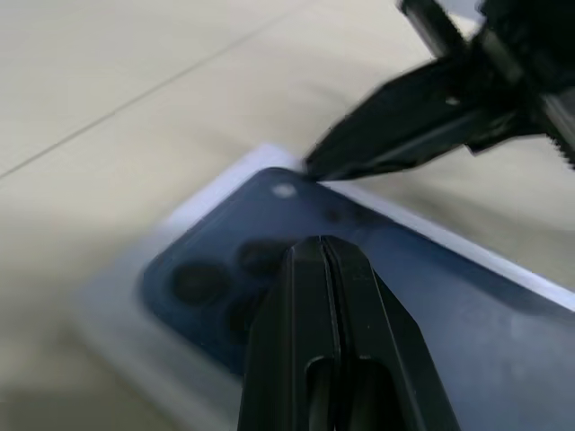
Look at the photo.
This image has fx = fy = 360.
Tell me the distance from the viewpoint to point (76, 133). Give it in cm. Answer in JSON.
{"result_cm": 18}

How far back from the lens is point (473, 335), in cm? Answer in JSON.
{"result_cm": 10}

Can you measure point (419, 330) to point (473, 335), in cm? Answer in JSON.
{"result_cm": 5}

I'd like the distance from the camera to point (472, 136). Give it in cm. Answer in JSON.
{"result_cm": 12}

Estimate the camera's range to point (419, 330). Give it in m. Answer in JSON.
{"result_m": 0.06}

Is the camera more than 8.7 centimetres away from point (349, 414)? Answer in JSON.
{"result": false}

